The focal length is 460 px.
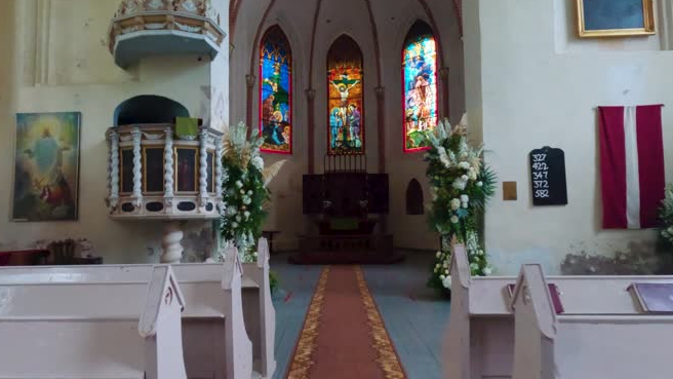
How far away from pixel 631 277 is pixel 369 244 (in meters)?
9.18

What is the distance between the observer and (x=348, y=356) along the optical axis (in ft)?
13.6

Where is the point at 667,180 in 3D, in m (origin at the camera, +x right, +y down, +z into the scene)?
(4.59, -0.13, 6.53)

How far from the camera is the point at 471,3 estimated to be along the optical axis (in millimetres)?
7149

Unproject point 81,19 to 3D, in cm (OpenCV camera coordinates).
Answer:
(-420, -280, 734)

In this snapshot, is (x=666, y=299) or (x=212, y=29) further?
(x=212, y=29)

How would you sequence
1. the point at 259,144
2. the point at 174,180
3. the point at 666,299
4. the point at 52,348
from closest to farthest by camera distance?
1. the point at 52,348
2. the point at 666,299
3. the point at 174,180
4. the point at 259,144

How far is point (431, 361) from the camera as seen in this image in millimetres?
4065

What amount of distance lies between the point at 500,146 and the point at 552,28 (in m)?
1.88

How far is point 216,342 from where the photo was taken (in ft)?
8.63

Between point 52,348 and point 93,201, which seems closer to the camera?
point 52,348

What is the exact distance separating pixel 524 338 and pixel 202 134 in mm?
4864

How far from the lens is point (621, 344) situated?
1.65m

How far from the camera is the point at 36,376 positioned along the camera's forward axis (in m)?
1.55

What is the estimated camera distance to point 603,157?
6.60 meters

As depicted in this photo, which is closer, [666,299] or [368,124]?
[666,299]

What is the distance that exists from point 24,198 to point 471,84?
7199 millimetres

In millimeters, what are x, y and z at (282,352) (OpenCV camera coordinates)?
(-517, 1555, 4329)

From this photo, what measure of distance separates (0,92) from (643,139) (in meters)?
9.76

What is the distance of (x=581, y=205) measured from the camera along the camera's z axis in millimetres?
6609

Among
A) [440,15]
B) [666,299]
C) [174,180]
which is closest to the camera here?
[666,299]

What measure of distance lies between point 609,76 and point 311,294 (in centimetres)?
549

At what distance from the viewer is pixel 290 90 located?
15314 millimetres
